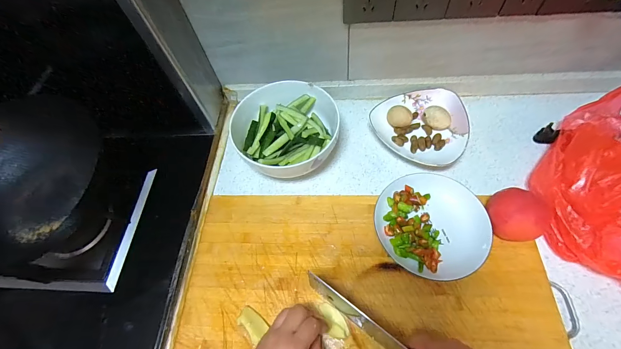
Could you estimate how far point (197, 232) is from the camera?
1.752ft

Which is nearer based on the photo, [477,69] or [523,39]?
[523,39]

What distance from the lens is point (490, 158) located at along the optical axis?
0.561 meters

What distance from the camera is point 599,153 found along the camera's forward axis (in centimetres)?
45.8

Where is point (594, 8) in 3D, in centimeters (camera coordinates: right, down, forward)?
(45.7, -26.7, 46.0)

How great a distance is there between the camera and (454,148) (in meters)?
0.554

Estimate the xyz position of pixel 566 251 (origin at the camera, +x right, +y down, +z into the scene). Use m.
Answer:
(0.392, 0.117, 0.436)

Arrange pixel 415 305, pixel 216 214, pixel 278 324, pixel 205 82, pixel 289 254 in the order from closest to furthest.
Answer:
pixel 278 324 < pixel 415 305 < pixel 289 254 < pixel 216 214 < pixel 205 82

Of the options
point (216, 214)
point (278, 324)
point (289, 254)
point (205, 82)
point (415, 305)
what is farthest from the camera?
point (205, 82)

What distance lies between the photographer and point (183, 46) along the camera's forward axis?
502mm

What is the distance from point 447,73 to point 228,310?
62.2 centimetres

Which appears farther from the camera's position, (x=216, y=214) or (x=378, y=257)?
(x=216, y=214)

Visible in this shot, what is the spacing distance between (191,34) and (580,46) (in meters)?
0.728

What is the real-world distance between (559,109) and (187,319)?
81.8 centimetres

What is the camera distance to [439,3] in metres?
0.469

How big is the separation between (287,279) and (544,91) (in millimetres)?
664

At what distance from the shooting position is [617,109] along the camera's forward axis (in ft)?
1.685

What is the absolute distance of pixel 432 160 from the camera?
1.822ft

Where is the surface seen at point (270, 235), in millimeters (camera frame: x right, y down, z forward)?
(-71, 107, 501)

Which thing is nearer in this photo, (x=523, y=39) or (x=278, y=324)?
(x=278, y=324)

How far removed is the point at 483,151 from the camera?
56.8cm

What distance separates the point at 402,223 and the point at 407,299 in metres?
0.114

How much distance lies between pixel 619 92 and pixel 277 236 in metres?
0.648
